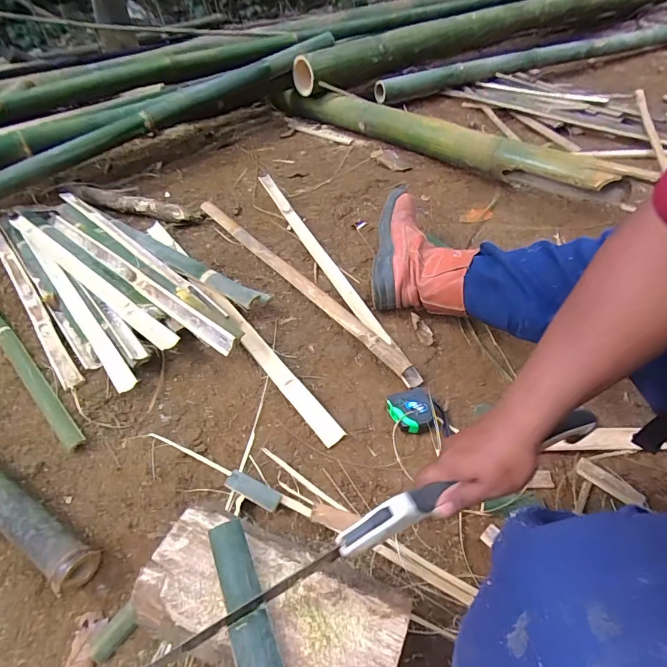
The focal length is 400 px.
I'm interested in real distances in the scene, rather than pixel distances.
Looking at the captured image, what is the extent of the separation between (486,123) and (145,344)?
1.41m

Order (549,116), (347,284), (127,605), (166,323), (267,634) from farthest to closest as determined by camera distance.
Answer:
(549,116) > (347,284) > (166,323) > (127,605) > (267,634)

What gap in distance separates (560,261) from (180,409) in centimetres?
65.0

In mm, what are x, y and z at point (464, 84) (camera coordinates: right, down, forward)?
(535, -1021, 1632)

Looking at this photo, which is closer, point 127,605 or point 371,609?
point 371,609

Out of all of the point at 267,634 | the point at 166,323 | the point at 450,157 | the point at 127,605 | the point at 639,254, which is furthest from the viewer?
the point at 450,157

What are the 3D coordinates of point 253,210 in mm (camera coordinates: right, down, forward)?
(-225, -346, 1123)

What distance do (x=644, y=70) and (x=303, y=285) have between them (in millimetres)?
2345

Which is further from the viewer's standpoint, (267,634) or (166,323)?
(166,323)

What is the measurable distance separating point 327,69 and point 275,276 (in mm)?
1032

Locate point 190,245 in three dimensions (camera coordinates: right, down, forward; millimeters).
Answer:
(-361, -222, 1008)

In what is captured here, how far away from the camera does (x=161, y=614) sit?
0.40m

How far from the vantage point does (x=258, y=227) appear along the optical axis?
3.387 ft

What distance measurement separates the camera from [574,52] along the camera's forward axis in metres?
1.94

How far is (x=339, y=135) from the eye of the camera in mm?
1459

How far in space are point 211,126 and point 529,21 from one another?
1725mm

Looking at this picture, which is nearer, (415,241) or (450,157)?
(415,241)

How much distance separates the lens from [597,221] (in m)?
1.01

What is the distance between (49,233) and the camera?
1.04 meters

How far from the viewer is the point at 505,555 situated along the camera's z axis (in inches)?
7.30

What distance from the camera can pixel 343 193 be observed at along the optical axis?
3.708 ft

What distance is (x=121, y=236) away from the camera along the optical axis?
98.9cm

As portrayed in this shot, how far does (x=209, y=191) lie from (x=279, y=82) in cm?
59.5
